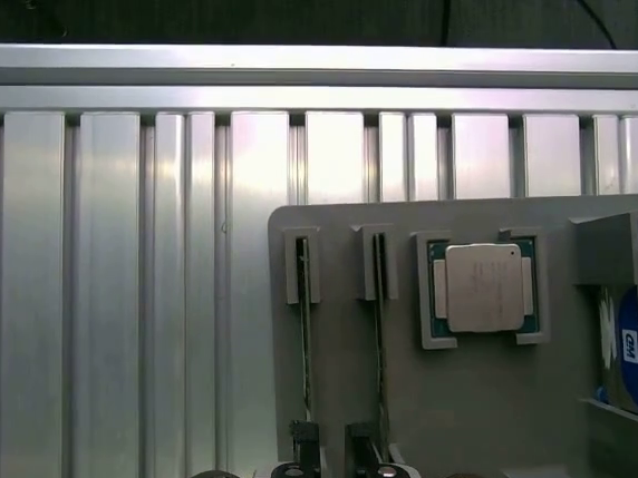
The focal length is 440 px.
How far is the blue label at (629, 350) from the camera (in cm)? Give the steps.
Real size ≈ 4.8 cm
Opposite edges: (626, 293), (632, 397)
Apparent size = √((632 − 626)² + (397 − 293)²) = 104 px
Depth = focal length × real size / apparent size = 440 × 4.8 / 104 = 20.3 cm
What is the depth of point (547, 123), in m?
0.241
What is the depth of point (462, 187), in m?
0.237
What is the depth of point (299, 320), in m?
0.224
